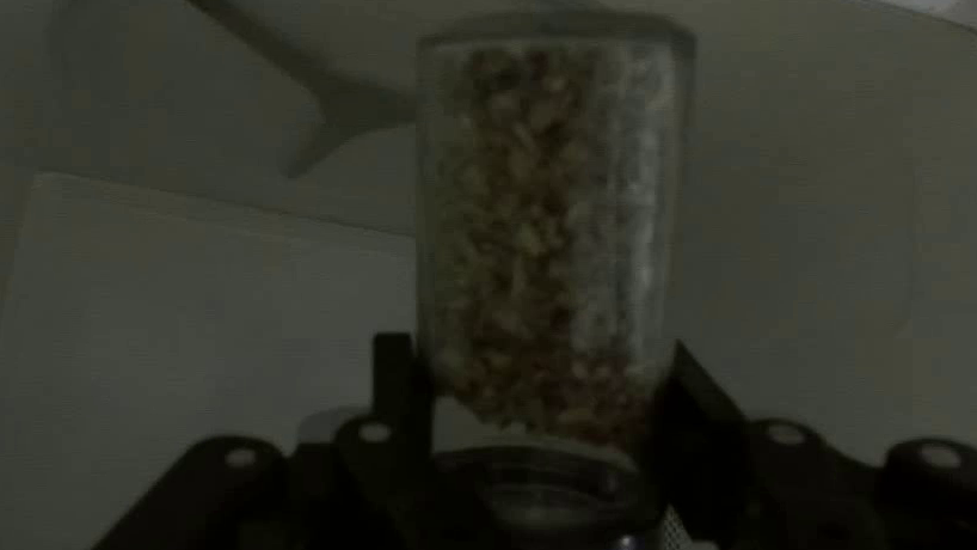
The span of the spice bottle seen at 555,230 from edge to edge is 1.5 inches.
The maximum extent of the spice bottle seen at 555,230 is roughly 3.0 inches.
